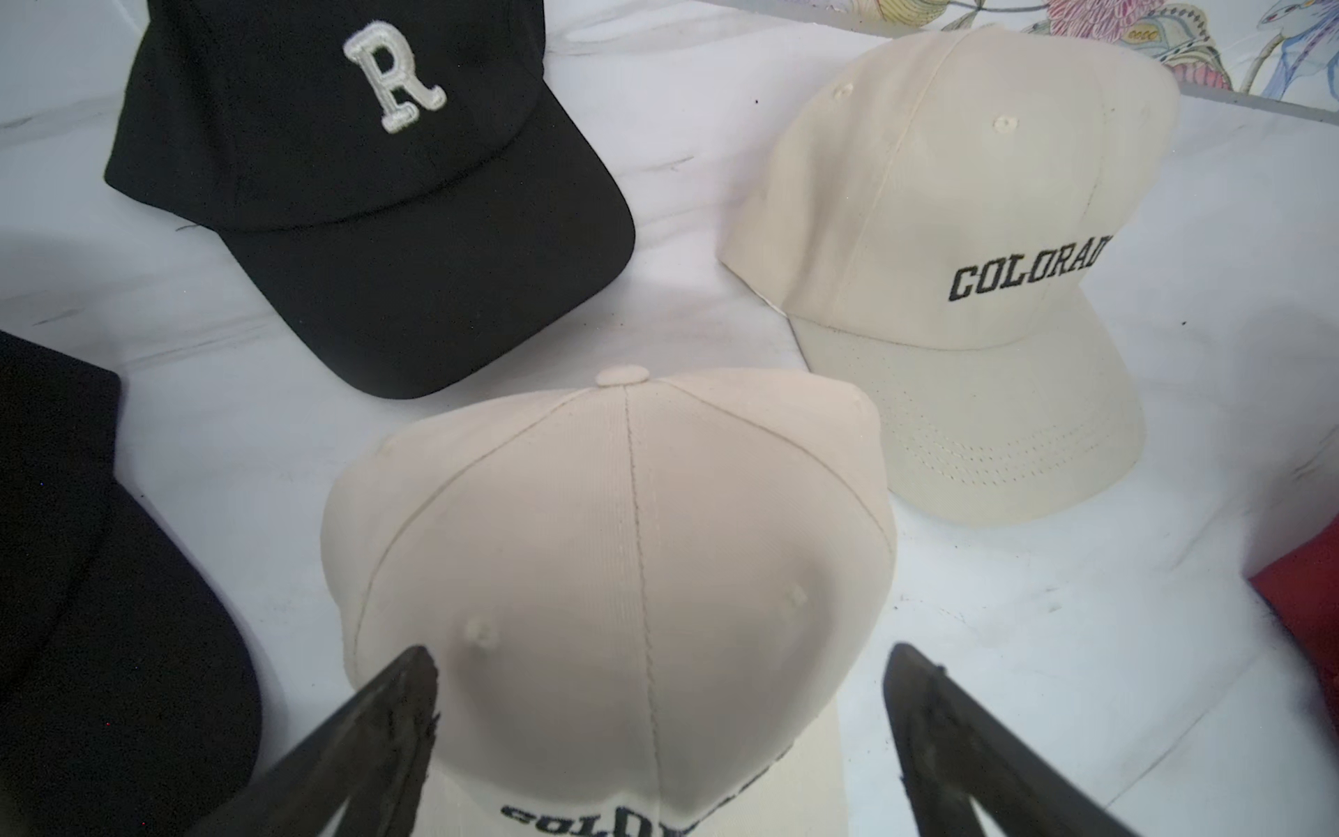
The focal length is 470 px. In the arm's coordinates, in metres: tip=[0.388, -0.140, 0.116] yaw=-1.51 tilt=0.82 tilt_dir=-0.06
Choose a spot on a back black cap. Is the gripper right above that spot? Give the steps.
Back black cap: pixel (360, 134)
Where the gripper would land: (664, 673)
Gap right in the image ≈ -0.116 m
Gap up in the image ≈ 0.176 m
Image right, in the arm's axes = (cos(yaw), sin(yaw)) = (cos(-1.51), sin(-1.51)) = (0.061, -0.998)
Image up, in the arm's axes = (-sin(yaw), cos(yaw)) = (0.998, 0.061)
Move = gap right × image right + gap up × image up = -0.116 × (0.061, -0.998) + 0.176 × (0.998, 0.061) = (0.169, 0.127) m
Goal = tip + move = (0.388, -0.140) + (0.169, 0.127) = (0.557, -0.013) m
Distance to move = √(0.169² + 0.127²) = 0.211 m
Lined up (within 0.02 m)? 0.211 ≥ 0.02, so no
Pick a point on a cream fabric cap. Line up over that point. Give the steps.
Cream fabric cap: pixel (959, 172)
Where the gripper would land: (664, 673)
Gap right in the image ≈ 0.119 m
Gap up in the image ≈ 0.157 m
Image right, in the arm's axes = (cos(yaw), sin(yaw)) = (cos(-1.51), sin(-1.51)) = (0.061, -0.998)
Image up, in the arm's axes = (-sin(yaw), cos(yaw)) = (0.998, 0.061)
Move = gap right × image right + gap up × image up = 0.119 × (0.061, -0.998) + 0.157 × (0.998, 0.061) = (0.164, -0.109) m
Goal = tip + move = (0.388, -0.140) + (0.164, -0.109) = (0.552, -0.249) m
Distance to move = √(0.164² + (-0.109)²) = 0.197 m
Lined up before moving (within 0.02 m)? 0.197 ≥ 0.02, so no
